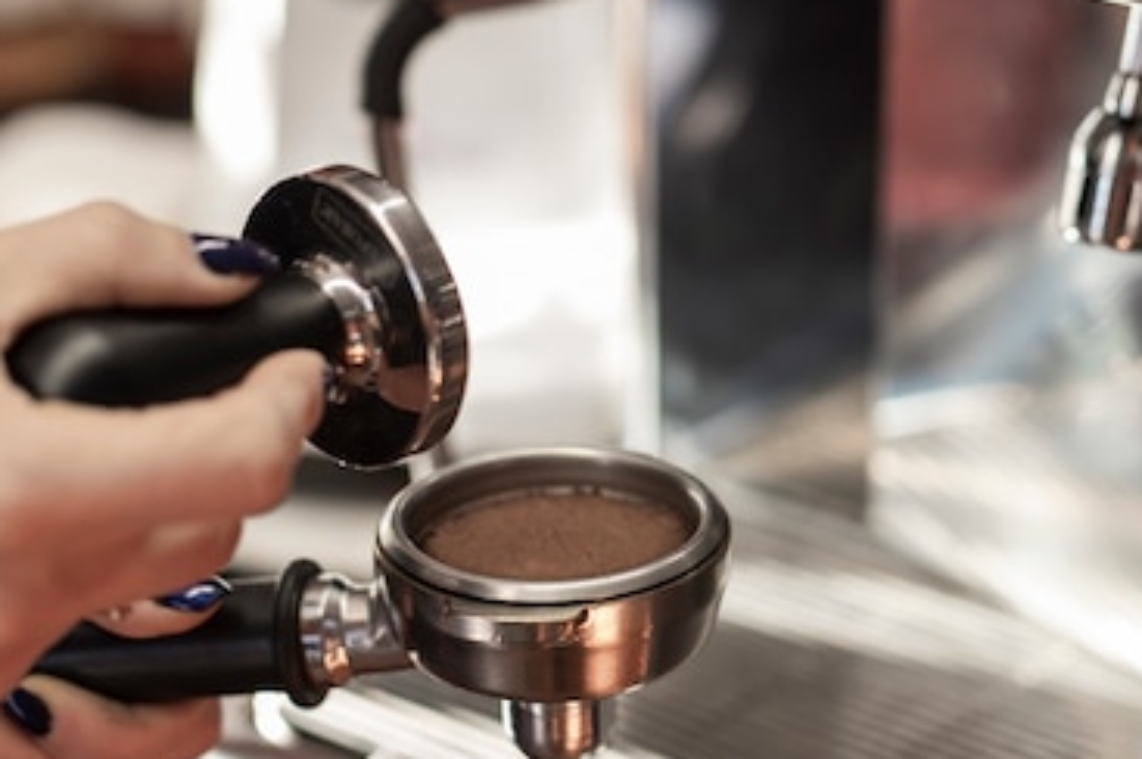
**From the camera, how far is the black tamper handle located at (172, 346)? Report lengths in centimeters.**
77.8 centimeters

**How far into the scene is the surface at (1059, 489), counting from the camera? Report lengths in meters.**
1.153 meters

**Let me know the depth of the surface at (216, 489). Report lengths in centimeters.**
76.1 centimeters

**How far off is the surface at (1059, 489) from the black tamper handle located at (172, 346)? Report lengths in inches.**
17.0 inches

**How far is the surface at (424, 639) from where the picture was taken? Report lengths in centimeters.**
84.7 centimeters

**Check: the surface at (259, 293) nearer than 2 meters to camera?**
yes

